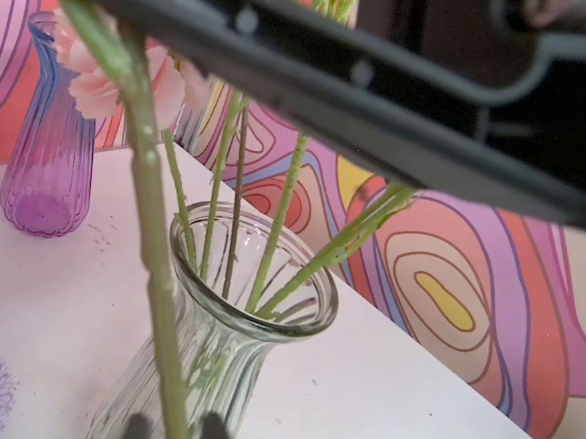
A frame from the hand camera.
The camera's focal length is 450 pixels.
how far away is point 77,323 from point 21,62
I need it in meters. Return JSON.
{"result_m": 0.348}
how far away is point 492,267 from point 562,257
I need it in meters. Return JSON.
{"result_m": 0.073}
how far away is point 407,404 from point 13,319
I need it in meters. Return JSON.
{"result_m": 0.442}
Need depth of point 77,323 from the camera. I need it in meters. Return JSON.
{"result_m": 0.414}
How far away from the viewer does point 21,62 sit, in meters? Return JSON.
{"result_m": 0.522}
